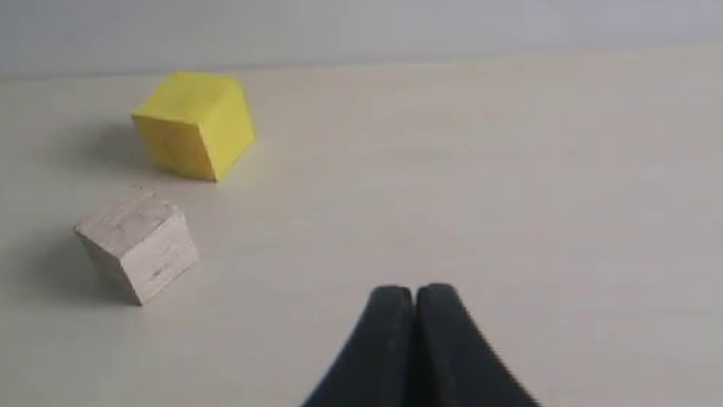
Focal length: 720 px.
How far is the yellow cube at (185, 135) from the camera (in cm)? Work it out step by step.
True size ≈ 9.4 cm
Opposite edges: (157, 164), (239, 82)
Size in the image = √((239 - 157)² + (164 - 82)²) = 116 px
Distance from the camera = focal length × true size / size in the image = 720 × 9.4 / 116 = 58.3 cm
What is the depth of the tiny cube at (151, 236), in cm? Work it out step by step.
True size ≈ 6.7 cm
Opposite edges: (99, 271), (183, 215)
Size in the image = √((183 - 99)² + (271 - 215)²) = 101 px
Distance from the camera = focal length × true size / size in the image = 720 × 6.7 / 101 = 47.8 cm
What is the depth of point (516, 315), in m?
0.45
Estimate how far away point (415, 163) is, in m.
0.56
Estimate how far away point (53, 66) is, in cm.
70.8
